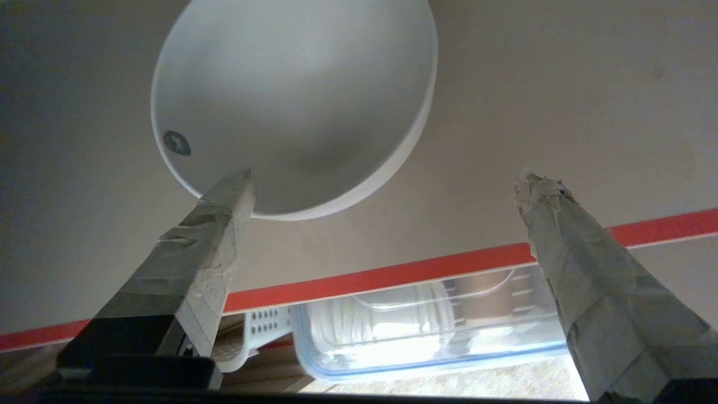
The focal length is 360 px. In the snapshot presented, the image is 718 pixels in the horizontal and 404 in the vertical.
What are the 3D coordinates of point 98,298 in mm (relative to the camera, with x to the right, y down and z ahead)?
(-154, 55, 210)

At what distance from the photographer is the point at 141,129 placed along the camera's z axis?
232 millimetres

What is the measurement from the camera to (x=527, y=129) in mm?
171

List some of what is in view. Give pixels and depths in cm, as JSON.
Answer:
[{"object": "red-edged cabinet shelf", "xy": [393, 275], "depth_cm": 17.2}, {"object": "white bowl", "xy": [292, 101], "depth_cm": 18.3}]

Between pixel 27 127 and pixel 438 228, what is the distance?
11.83 inches

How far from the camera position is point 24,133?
0.259 metres

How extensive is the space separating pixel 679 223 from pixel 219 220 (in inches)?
6.92

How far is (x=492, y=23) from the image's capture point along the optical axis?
0.609 feet

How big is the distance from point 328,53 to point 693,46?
0.164m

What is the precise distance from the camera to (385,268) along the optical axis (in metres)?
0.174

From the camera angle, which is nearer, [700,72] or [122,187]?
[700,72]

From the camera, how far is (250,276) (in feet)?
0.626

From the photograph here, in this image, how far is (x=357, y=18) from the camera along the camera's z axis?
0.158 meters

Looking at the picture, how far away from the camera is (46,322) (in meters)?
0.214

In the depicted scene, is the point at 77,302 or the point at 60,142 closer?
the point at 77,302

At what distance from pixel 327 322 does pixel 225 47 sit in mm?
290

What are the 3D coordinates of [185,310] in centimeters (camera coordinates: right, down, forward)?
(-3.5, 2.1, 7.3)

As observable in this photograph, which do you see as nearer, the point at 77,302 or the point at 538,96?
the point at 538,96
